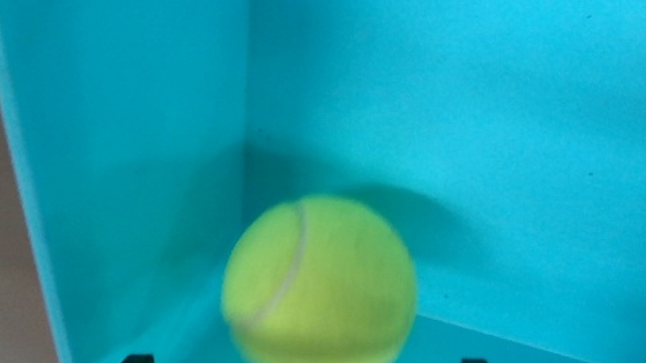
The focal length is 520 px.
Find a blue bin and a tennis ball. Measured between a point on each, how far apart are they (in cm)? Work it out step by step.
Blue bin: pixel (507, 50), depth ≈ 16.9 cm
Tennis ball: pixel (320, 273), depth ≈ 16.7 cm
Offset in the image plane ≈ 9.4 cm
Depth offset = 16.9 − 16.7 = 0.2 cm
Straight-line distance = √(offset in the image plane² + depth offset²) = √(9.4² + 0.2²) = 9.4 cm
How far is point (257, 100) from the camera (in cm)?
20.2
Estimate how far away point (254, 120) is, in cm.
20.7
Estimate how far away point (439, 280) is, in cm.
21.7
